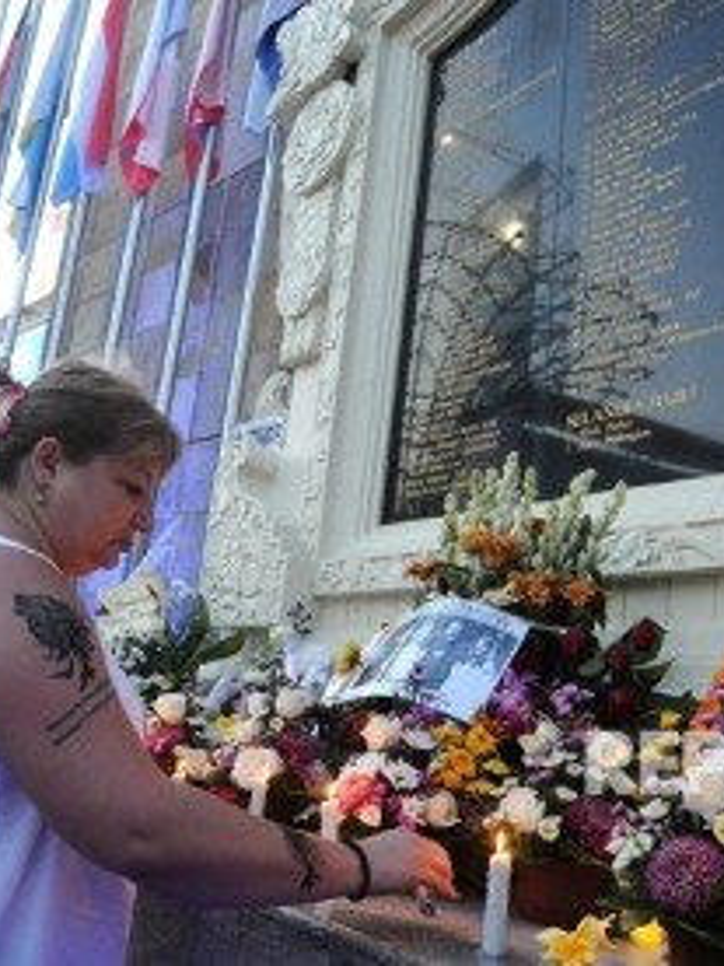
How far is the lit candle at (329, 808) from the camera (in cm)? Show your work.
Endpoints: (332, 782), (332, 840)
Physical size ≈ 11.2 cm
Apparent size = 840 − 782 = 58 px
Focal length ≈ 1130 px
Distance = focal length × physical size ÷ apparent size = 1130 × 11.2 ÷ 58 = 218.2 cm
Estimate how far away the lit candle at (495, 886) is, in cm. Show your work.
Endpoints: (501, 830), (492, 958)
Physical size ≈ 22.6 cm
Apparent size = √((501 − 492)² + (958 − 830)²) = 128 px
Distance = focal length × physical size ÷ apparent size = 1130 × 22.6 ÷ 128 = 199.5 cm
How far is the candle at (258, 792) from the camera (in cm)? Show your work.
Endpoints: (263, 773), (256, 816)
Physical size ≈ 10.2 cm
Apparent size = √((263 − 256)² + (816 − 773)²) = 44 px
Distance = focal length × physical size ÷ apparent size = 1130 × 10.2 ÷ 44 = 262.0 cm
